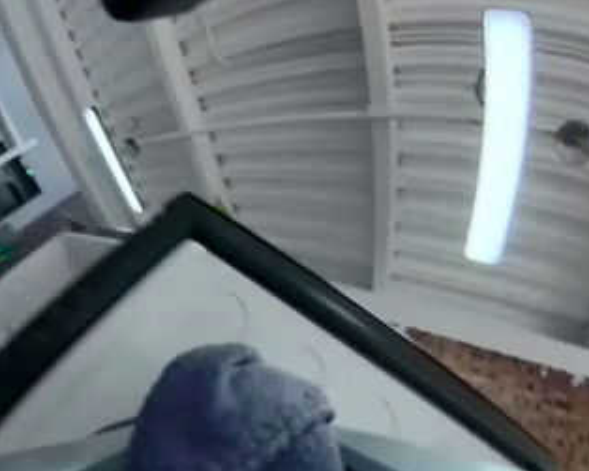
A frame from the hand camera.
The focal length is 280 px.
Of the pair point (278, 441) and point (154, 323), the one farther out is point (154, 323).
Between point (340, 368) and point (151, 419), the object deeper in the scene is point (340, 368).
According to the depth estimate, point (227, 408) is 6.6 centimeters from the camera.
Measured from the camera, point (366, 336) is 19.0 centimeters away.
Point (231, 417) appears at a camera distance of 6.4 centimeters.
